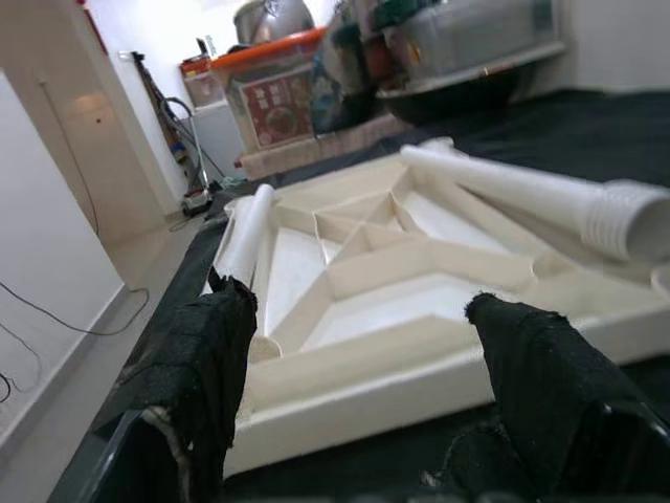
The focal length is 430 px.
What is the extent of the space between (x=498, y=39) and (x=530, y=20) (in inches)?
2.84

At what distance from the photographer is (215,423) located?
3.01 inches

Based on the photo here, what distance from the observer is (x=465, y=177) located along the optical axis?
46.3 cm

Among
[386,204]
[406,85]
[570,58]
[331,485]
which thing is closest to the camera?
[331,485]

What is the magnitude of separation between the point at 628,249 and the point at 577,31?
798 millimetres

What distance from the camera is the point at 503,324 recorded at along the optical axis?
8.9 centimetres

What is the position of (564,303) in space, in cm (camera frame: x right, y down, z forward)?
(14.3, 3.2, 27.1)

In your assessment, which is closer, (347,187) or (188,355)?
(188,355)

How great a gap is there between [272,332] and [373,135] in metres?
1.01

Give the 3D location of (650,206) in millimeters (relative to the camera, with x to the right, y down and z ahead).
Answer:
(188, -28, 256)

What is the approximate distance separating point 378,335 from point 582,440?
205 mm

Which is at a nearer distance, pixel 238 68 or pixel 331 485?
pixel 331 485

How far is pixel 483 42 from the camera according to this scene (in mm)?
876

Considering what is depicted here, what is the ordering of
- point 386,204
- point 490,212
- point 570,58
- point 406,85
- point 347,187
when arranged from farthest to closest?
point 406,85 → point 570,58 → point 347,187 → point 386,204 → point 490,212

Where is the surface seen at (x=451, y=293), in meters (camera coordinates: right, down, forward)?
(0.093, 0.034, 0.355)

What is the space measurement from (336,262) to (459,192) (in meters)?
0.18

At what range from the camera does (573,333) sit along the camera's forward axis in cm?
7.5

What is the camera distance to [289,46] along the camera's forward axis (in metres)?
1.16

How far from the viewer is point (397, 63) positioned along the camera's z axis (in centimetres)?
117.1

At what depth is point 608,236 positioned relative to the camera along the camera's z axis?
277 mm

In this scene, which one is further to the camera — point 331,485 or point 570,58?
point 570,58

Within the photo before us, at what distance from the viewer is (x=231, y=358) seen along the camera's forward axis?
8.8cm

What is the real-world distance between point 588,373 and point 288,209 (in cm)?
55.2
